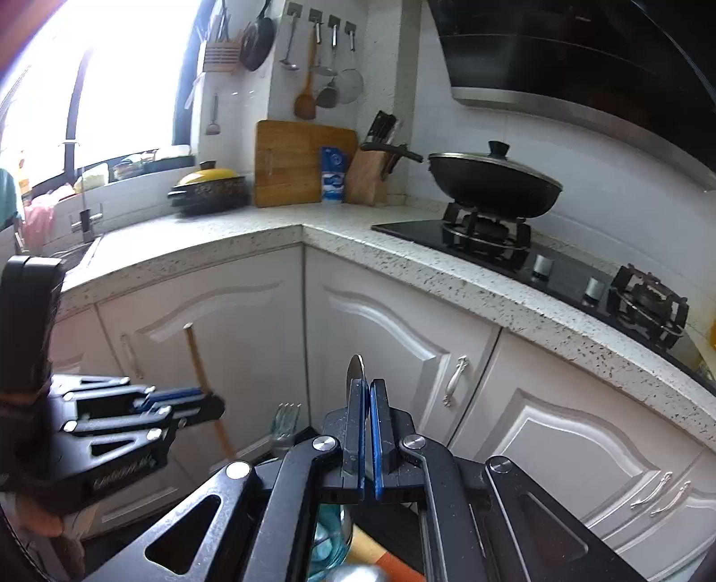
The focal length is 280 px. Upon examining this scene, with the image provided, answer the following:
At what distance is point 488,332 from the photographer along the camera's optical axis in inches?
14.21

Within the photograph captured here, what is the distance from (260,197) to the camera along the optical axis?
2.389 ft

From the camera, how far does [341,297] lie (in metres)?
0.572

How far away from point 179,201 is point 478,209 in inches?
30.54

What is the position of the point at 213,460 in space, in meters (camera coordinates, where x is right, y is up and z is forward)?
(-0.431, -0.418, 0.649)

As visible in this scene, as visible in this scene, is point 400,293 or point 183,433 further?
point 183,433

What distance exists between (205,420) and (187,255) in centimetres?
35.9

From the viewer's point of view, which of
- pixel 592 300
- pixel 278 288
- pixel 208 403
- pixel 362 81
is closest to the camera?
pixel 208 403

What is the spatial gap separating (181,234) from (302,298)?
1.087ft

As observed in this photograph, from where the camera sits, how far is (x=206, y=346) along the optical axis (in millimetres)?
522

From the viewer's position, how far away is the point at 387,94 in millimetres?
732

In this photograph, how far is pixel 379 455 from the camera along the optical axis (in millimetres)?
76

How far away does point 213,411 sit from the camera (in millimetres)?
158

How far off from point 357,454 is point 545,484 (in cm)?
49.4

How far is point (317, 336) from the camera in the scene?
27.30 inches

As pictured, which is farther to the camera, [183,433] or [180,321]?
[183,433]

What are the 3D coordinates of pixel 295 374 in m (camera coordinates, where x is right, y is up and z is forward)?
(-0.188, -0.163, 0.773)

